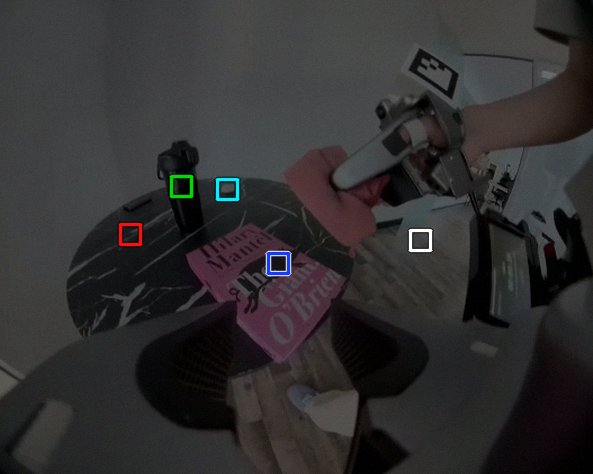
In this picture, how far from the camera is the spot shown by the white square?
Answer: approximately 1.668 meters
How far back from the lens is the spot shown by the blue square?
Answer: approximately 0.296 meters
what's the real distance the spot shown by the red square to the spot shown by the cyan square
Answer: approximately 0.371 meters
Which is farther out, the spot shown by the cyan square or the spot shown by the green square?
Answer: the spot shown by the cyan square
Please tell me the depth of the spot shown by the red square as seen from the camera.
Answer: approximately 0.341 meters
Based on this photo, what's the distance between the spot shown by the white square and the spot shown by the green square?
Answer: approximately 2.127 meters
